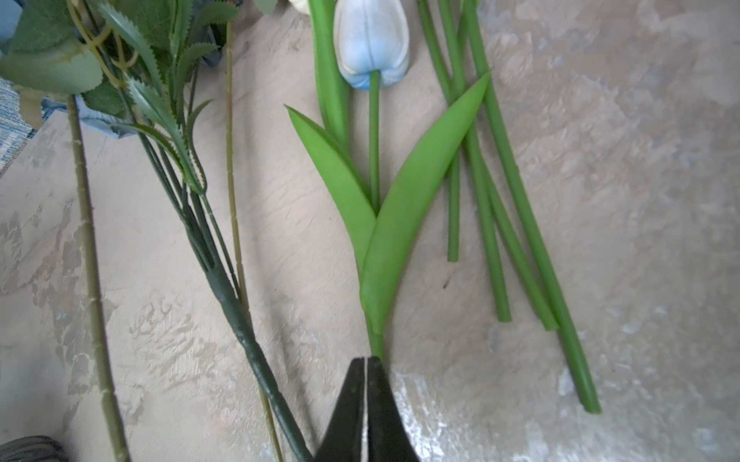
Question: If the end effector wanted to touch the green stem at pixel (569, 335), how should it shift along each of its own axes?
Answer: Right: 0.075 m / up: 0.011 m / forward: 0.008 m.

